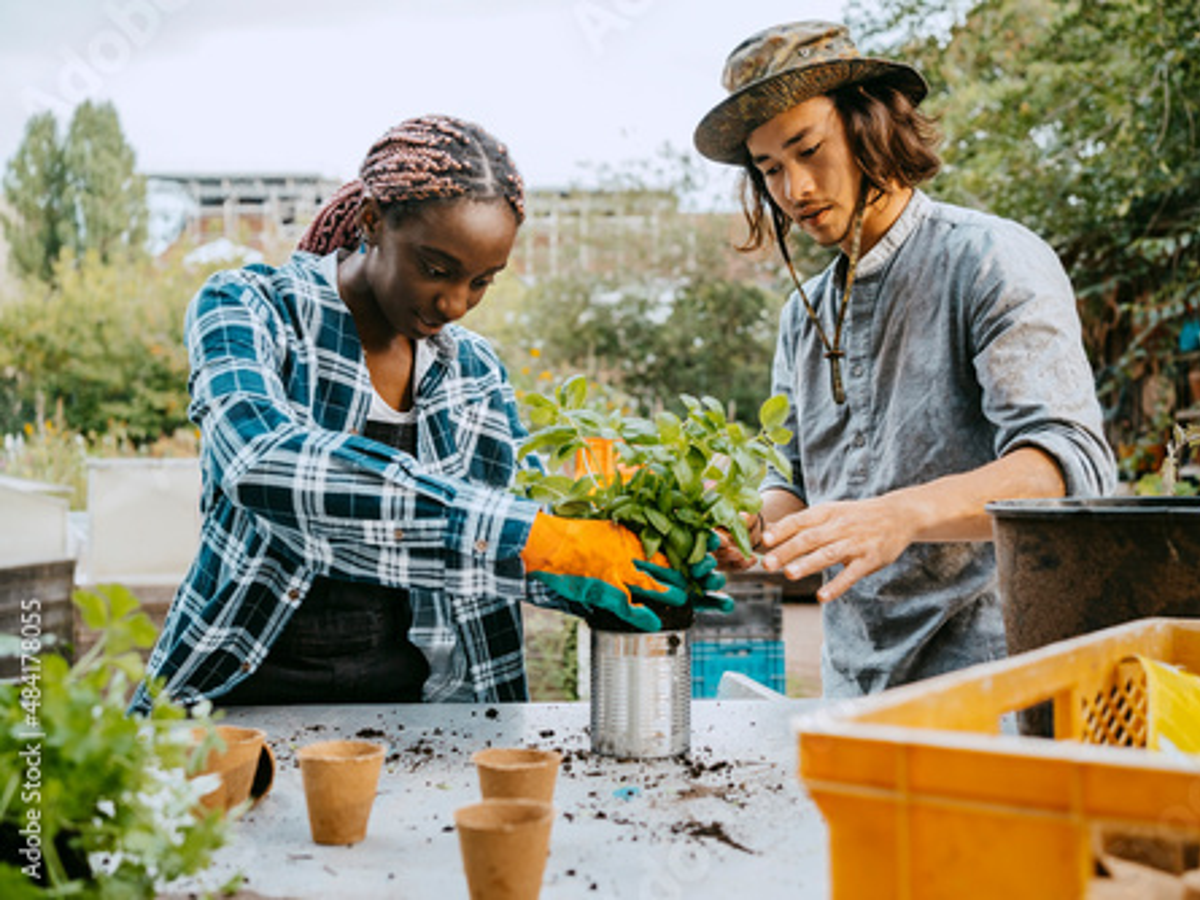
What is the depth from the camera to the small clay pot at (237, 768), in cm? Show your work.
Edges: (229, 725), (229, 811)
Actual size across the view ≈ 8.7 cm
Size in pixels = 811 - 725 = 86 px
Focal length ≈ 1080 px
Depth = focal length · actual size / size in pixels = 1080 · 8.7 / 86 = 109.3 cm
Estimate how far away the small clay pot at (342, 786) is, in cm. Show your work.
Edges: (341, 739), (341, 846)
Actual size across the view ≈ 10.3 cm
Size in pixels = 846 - 739 = 107 px
Depth = focal length · actual size / size in pixels = 1080 · 10.3 / 107 = 104.0 cm
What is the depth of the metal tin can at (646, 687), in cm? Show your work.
Edges: (640, 633), (640, 760)
Actual size across the view ≈ 16.1 cm
Size in pixels = 760 - 633 = 127 px
Depth = focal length · actual size / size in pixels = 1080 · 16.1 / 127 = 136.9 cm
